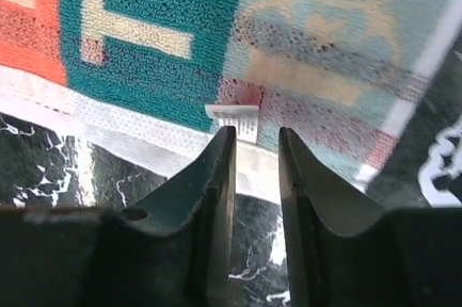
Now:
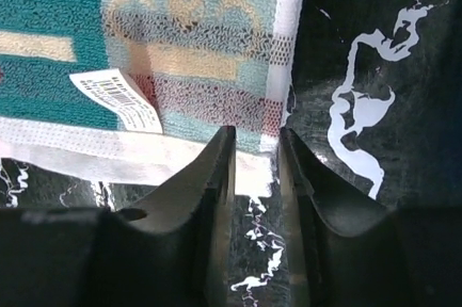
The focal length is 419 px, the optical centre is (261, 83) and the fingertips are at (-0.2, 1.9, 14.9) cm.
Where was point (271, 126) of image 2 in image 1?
[374, 156]
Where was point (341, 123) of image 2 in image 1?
[438, 163]
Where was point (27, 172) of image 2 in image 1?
[90, 153]
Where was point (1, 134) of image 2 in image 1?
[84, 115]
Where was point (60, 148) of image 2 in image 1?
[139, 139]
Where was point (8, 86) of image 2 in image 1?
[109, 71]
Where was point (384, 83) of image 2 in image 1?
out of view
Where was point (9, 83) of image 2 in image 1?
[111, 68]
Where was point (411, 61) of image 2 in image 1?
out of view
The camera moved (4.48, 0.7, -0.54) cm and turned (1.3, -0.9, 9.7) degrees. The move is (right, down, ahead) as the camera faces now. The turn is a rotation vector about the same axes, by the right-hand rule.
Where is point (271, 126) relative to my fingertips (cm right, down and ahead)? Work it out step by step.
Match in image 1: (374, 156)
Lens distortion: small
Without the rotation = (374, 156) rotated by (-1.3, 0.9, -9.7) degrees = (393, 145)
Parallax in x = 393 - 271 = 122 px
Pixels from centre = 393 - 261 = 132 px
Depth = (focal length * move right - pixels from centre * move ahead) / parallax = (419 * 4.48 - 132 * (-0.54)) / 122 = (1877.12 - (-71.28)) / 122 = 1948.4 / 122 = 16.0 cm
Right of the camera = (x - centre x) * depth / focal length = (271 - 261) * 16.0 / 419 = 0.4 cm
Down from the camera = (y - centre y) * depth / focal length = (126 - 83) * 16.0 / 419 = 1.6 cm
From the fingertips = (right, down, depth) - fingertips = (0.4, 1.6, 16.0) - (-0.2, 1.9, 14.9) = (0.6, -0.3, 1.1) cm
Between the fingers? maybe
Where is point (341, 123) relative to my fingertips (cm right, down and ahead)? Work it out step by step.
Match in image 1: (438, 163)
Lens distortion: small
Without the rotation = (438, 163) rotated by (-1.3, 0.9, -9.7) degrees = (458, 142)
Parallax in x = 458 - 341 = 117 px
Pixels from centre = 458 - 261 = 197 px
Depth = (focal length * move right - pixels from centre * move ahead) / parallax = (419 * 4.48 - 197 * (-0.54)) / 117 = (1877.12 - (-106.38)) / 117 = 1983.5 / 117 = 17.0 cm
Right of the camera = (x - centre x) * depth / focal length = (341 - 261) * 17.0 / 419 = 3.2 cm
Down from the camera = (y - centre y) * depth / focal length = (123 - 83) * 17.0 / 419 = 1.6 cm
From the fingertips = (right, down, depth) - fingertips = (3.2, 1.6, 17.0) - (-0.2, 1.9, 14.9) = (3.4, -0.3, 2.1) cm
Between the fingers? no
